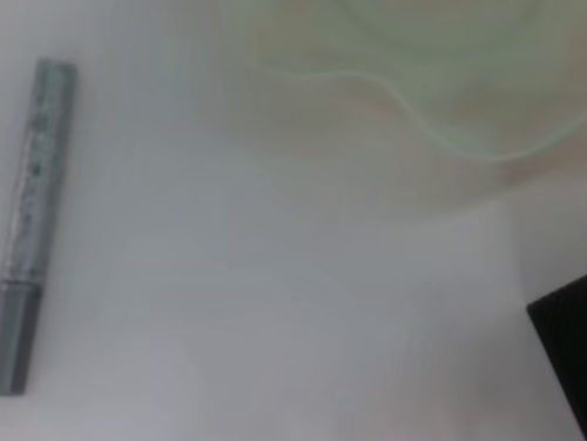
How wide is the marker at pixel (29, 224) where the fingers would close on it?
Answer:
~1.3 cm
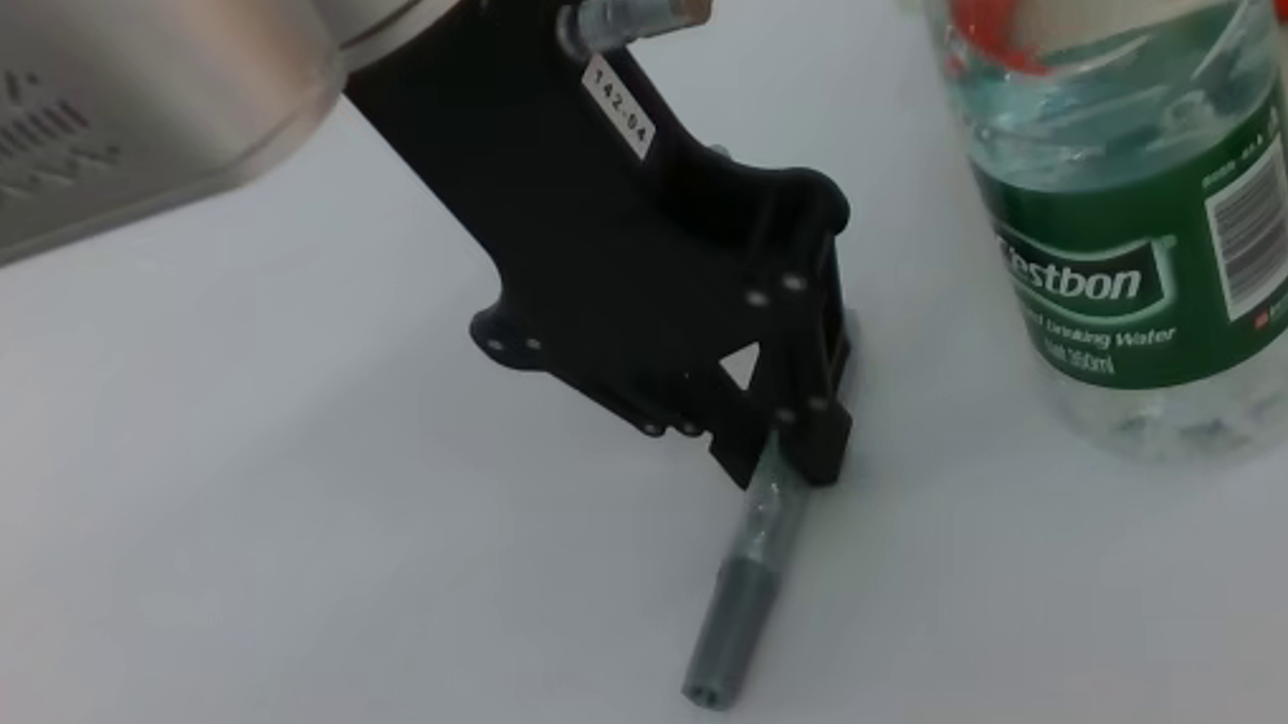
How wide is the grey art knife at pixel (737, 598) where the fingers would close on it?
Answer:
~1.3 cm
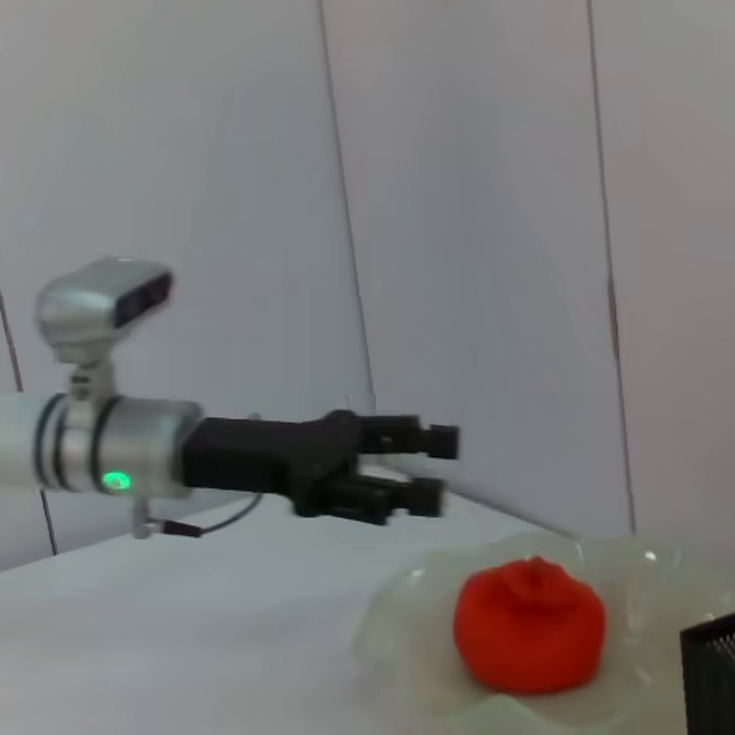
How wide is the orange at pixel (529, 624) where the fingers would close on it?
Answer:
~8.3 cm
